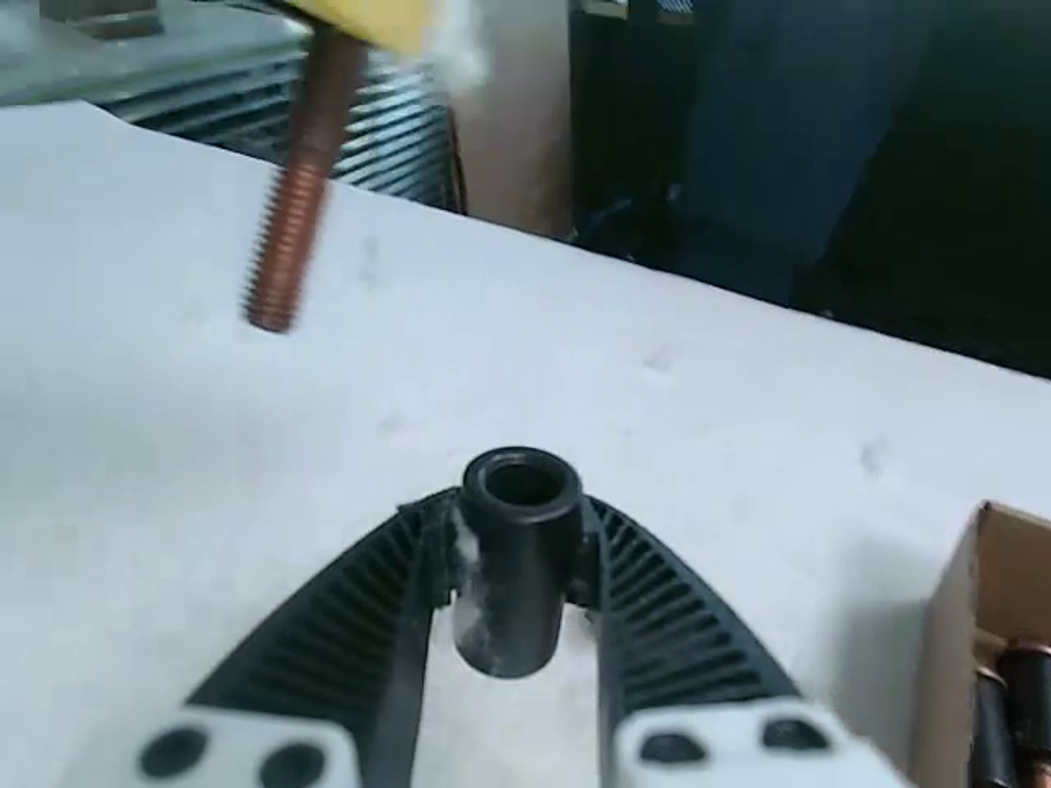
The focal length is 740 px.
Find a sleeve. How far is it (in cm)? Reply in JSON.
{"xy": [518, 567], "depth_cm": 11.7}
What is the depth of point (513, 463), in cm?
12.8
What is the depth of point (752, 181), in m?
0.477
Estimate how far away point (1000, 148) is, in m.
0.509
